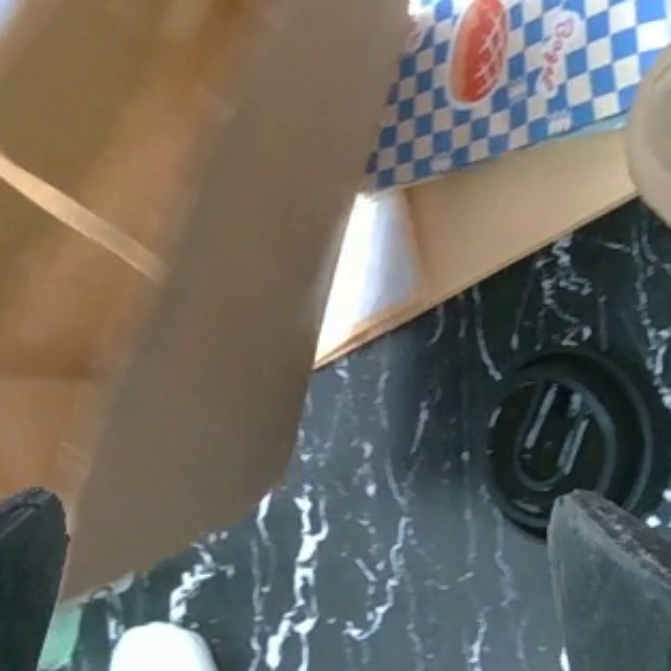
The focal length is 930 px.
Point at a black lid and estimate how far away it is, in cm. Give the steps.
Pixel: (577, 427)
Edges: (488, 457), (668, 415)
Size in pixels = sqrt((668 - 488)^2 + (457 - 415)^2) = 185 px
Real size ≈ 7.9 cm
Distance = focal length * real size / size in pixels = 930 * 7.9 / 185 = 39.7 cm
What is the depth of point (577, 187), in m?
0.425
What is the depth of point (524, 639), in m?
0.440
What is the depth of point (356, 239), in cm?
52.3
